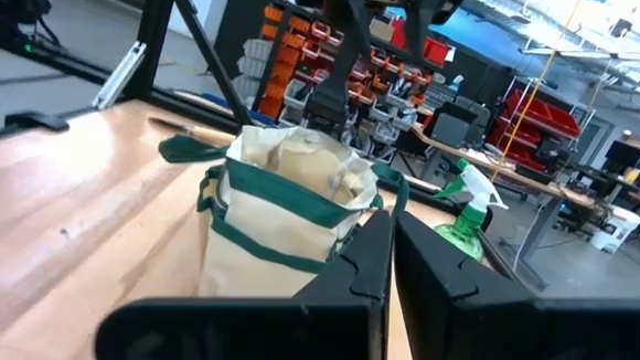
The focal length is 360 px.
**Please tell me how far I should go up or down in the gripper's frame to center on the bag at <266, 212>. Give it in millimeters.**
63 mm down

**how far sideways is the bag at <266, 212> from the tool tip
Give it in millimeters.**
72 mm to the left

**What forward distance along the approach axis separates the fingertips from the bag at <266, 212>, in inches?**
approximately 4.8 in

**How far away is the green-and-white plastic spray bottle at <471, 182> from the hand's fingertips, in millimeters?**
approximately 409 mm

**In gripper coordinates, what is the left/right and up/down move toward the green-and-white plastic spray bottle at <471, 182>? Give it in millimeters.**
149 mm to the right, 142 mm down

